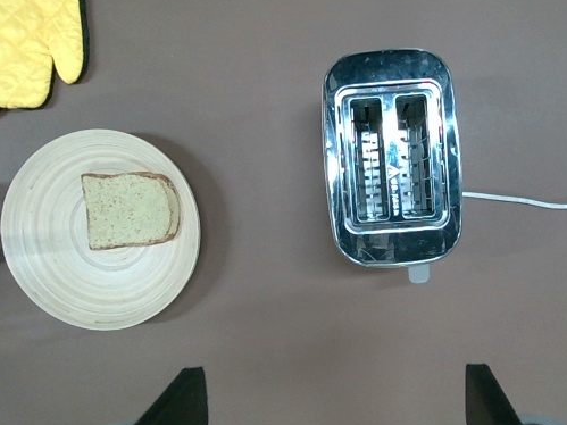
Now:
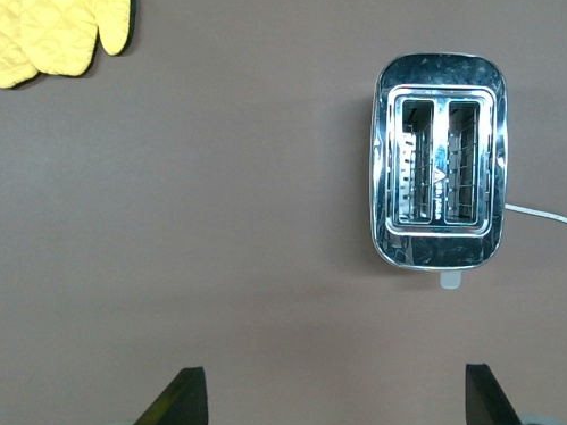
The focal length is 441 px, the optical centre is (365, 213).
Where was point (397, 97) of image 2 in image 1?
[343, 98]
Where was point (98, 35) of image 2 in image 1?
[53, 66]
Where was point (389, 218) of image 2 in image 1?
[348, 219]
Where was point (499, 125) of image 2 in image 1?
[448, 116]
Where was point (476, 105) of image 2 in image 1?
[424, 98]
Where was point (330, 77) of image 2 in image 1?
[287, 84]
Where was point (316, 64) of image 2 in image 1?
[272, 72]
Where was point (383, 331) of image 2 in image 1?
[365, 330]
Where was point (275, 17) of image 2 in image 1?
[227, 30]
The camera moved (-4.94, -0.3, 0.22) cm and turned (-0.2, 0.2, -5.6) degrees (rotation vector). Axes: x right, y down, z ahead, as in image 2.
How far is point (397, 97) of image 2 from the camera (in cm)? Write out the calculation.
Match in image 1: (343, 98)
Lens distortion: small
With the camera's turn undone = (343, 98) rotated by (0.2, -0.2, 5.6) degrees = (353, 95)
Shift in x = 353 - 397 = -44 px
Pixels from centre = 353 - 365 = -12 px
Depth = (focal length · move right - pixels from centre · move ahead) / shift = (441 · (-4.94) - (-12) · 0.22) / (-44) = (-2178.54 - (-2.64)) / (-44) = -2175.9 / (-44) = 49.5 cm
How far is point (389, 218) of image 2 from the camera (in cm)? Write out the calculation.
Match in image 1: (348, 219)
Lens distortion: small
With the camera's turn undone = (348, 219) rotated by (0.2, -0.2, 5.6) degrees = (346, 216)
Shift in x = 346 - 389 = -43 px
Pixels from centre = 346 - 365 = -19 px
Depth = (focal length · move right - pixels from centre · move ahead) / shift = (441 · (-4.94) - (-19) · 0.22) / (-43) = (-2178.54 - (-4.18)) / (-43) = -2174.36 / (-43) = 50.6 cm
